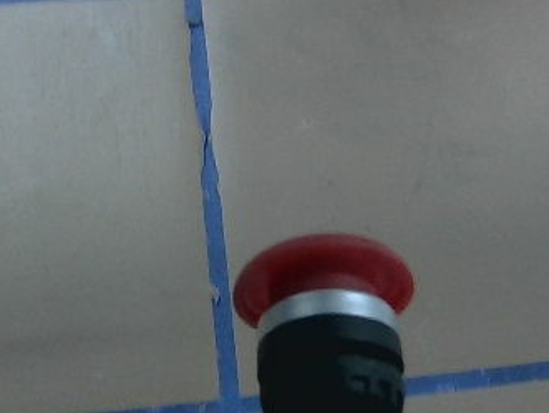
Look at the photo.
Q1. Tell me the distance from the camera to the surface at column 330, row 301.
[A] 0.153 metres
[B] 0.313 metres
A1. [A] 0.153 metres

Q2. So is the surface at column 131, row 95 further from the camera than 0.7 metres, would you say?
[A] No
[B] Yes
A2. [A] No

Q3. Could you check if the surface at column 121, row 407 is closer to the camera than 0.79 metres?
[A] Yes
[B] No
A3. [A] Yes

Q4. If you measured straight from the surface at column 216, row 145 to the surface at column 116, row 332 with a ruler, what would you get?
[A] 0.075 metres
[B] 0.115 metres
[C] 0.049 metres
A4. [B] 0.115 metres

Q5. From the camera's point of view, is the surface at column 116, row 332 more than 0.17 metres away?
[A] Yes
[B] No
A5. [A] Yes

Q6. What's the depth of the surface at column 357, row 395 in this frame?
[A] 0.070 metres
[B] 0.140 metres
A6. [B] 0.140 metres

